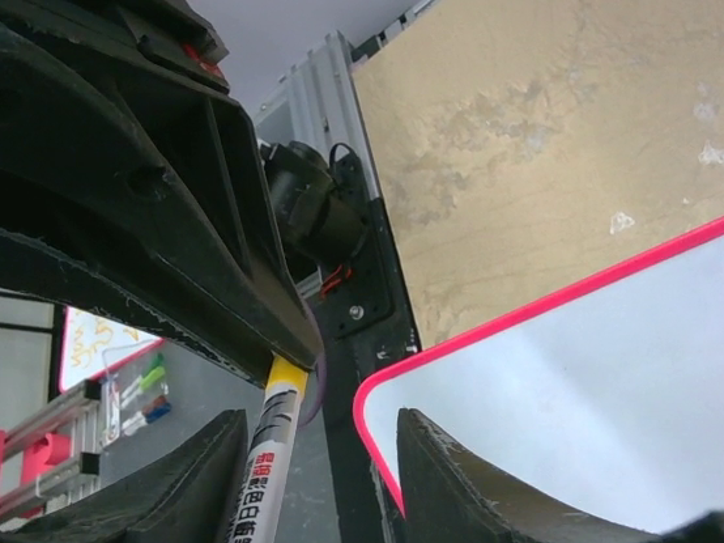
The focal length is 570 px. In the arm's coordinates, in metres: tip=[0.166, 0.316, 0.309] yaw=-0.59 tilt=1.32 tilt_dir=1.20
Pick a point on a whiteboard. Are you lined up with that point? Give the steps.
Whiteboard: at (660, 393)
Where the gripper would land if lowered straight down: (319, 422)
Offset right in the picture ≈ 0.059 m
Offset up in the picture ≈ 0.026 m
Picture right, in the arm's axes = (cos(yaw), sin(yaw)) = (cos(-0.59), sin(-0.59)) = (0.831, -0.556)
Picture up, in the arm's axes = (-sin(yaw), cos(yaw)) = (0.556, 0.831)
Move = offset right × picture right + offset up × picture up = 0.059 × (0.831, -0.556) + 0.026 × (0.556, 0.831) = (0.063, -0.011) m
Goal = tip + move = (0.166, 0.316) + (0.063, -0.011) = (0.229, 0.305) m
Distance to move = √(0.063² + (-0.011)²) = 0.064 m
Lined up (within 0.02 m)? 0.064 ≥ 0.02, so no
